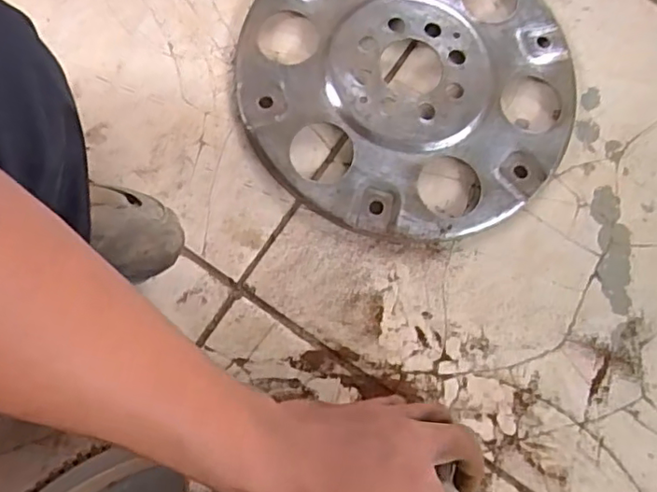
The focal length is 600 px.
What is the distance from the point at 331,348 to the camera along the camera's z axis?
0.427 m

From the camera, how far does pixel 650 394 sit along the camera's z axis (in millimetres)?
436

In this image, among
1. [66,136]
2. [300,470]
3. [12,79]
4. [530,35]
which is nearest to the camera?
[12,79]

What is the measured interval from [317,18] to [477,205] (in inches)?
7.70

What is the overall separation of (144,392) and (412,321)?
0.233 metres

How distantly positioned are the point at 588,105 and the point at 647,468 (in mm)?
267

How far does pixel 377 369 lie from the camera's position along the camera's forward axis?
16.80 inches

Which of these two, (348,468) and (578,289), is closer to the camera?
(348,468)

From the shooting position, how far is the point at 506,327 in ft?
1.438

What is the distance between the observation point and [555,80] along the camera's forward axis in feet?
1.547

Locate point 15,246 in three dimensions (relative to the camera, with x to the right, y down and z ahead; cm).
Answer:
(-10.6, 0.0, 19.8)

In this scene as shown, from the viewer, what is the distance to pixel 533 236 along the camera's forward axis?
451 millimetres

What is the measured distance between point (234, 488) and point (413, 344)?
0.608 feet

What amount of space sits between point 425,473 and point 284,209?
0.204 m

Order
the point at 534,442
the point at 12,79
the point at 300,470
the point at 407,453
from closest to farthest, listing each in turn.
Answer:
the point at 12,79 < the point at 300,470 < the point at 407,453 < the point at 534,442

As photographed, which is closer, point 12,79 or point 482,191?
point 12,79

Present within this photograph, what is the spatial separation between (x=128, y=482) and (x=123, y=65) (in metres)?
0.301

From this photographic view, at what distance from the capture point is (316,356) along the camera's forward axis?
1.396 ft

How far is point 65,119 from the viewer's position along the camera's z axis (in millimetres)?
268

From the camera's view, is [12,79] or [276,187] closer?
[12,79]

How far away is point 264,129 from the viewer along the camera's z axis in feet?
1.460

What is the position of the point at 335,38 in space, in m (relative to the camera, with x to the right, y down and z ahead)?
(0.005, -0.164, 0.465)

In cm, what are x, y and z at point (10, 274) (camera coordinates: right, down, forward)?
(-10.6, 1.0, 19.6)
